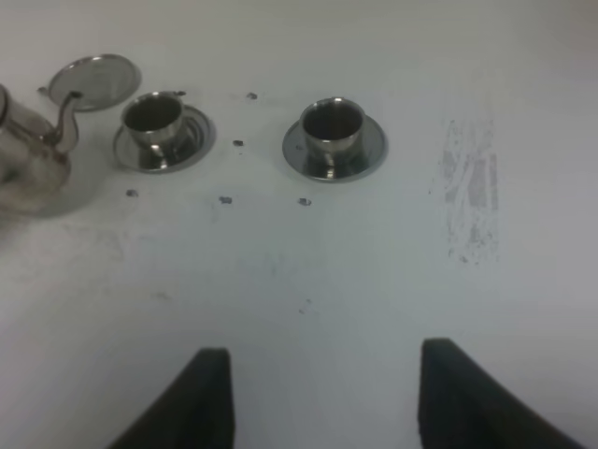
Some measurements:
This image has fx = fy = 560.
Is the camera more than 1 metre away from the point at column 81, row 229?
no
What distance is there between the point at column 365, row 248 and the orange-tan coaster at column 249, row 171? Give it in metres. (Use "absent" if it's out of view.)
absent
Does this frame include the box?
no
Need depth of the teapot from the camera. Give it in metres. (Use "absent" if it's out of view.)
0.438
